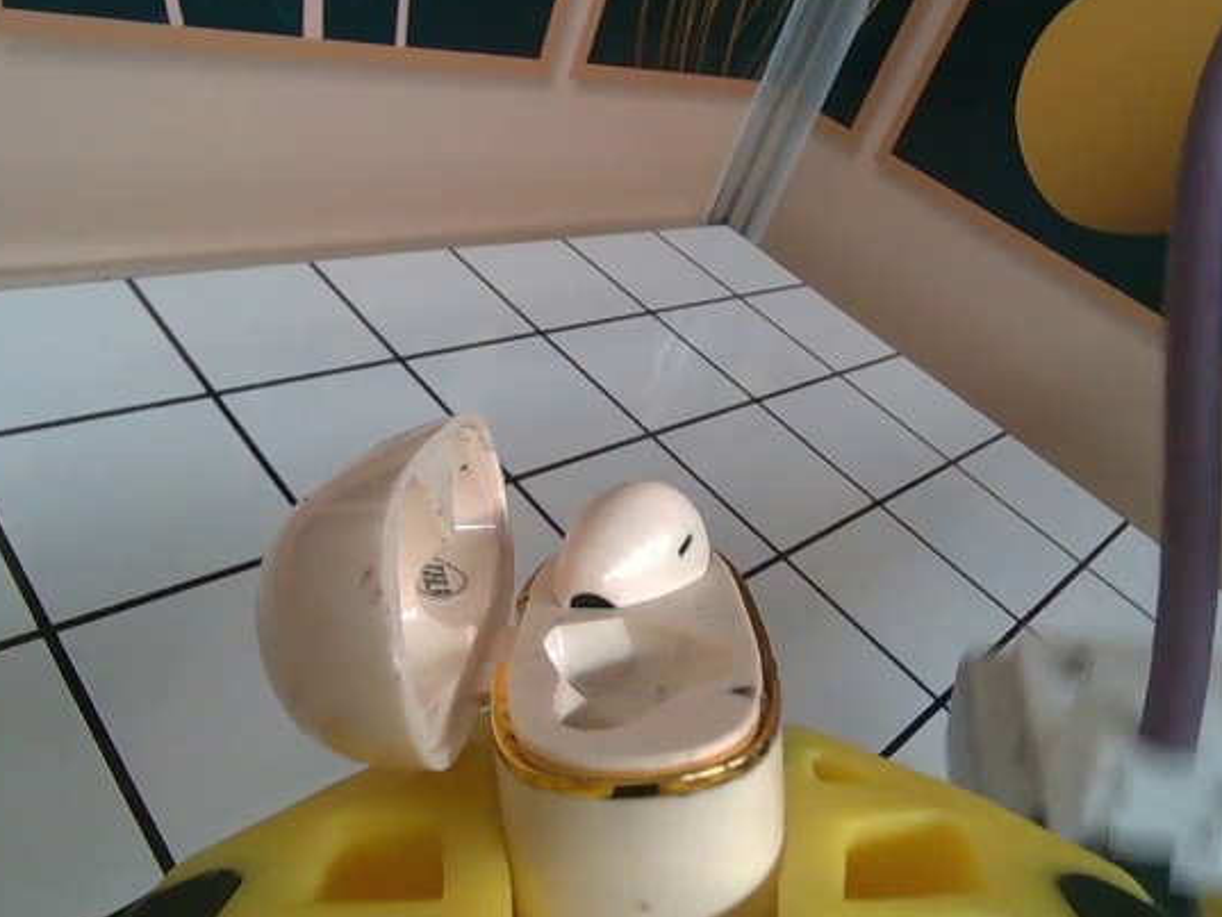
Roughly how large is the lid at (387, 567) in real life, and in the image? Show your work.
True span ≈ 2.9 cm
Endpoints: (371, 763), (398, 434)
Apparent span = sqrt((398 - 371)^2 + (763 - 434)^2) = 330 px
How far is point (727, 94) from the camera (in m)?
0.754
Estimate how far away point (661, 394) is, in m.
0.537
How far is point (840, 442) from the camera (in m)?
0.565
